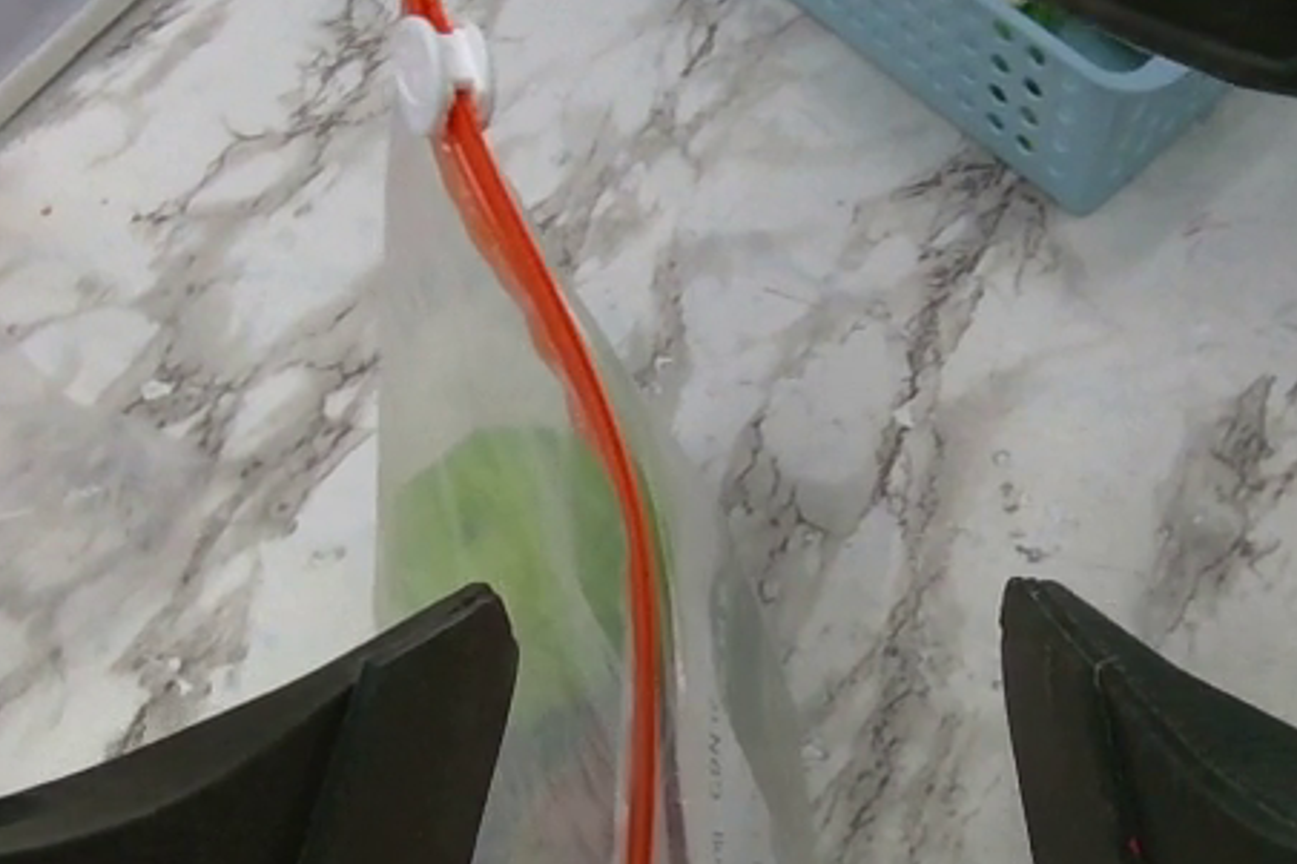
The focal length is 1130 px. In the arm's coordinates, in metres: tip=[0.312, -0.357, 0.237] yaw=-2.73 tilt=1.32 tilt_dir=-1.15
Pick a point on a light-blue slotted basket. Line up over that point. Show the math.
Light-blue slotted basket: at (1068, 119)
Going straight down, the gripper lands at: (825, 834)
Gap right in the picture ≈ 0.090 m
Gap up in the picture ≈ 0.223 m
Picture right, in the arm's axes = (cos(yaw), sin(yaw)) = (cos(-2.73), sin(-2.73)) = (-0.916, -0.400)
Picture up, in the arm's axes = (-sin(yaw), cos(yaw)) = (0.400, -0.916)
Move = gap right * picture right + gap up * picture up = 0.090 * (-0.916, -0.400) + 0.223 * (0.400, -0.916) = (0.007, -0.240) m
Goal = tip + move = (0.312, -0.357) + (0.007, -0.240) = (0.319, -0.597) m
Distance to move = sqrt(0.007^2 + (-0.240)^2) = 0.240 m
Already lined up (within 0.02 m)? 0.240 >= 0.02, so no
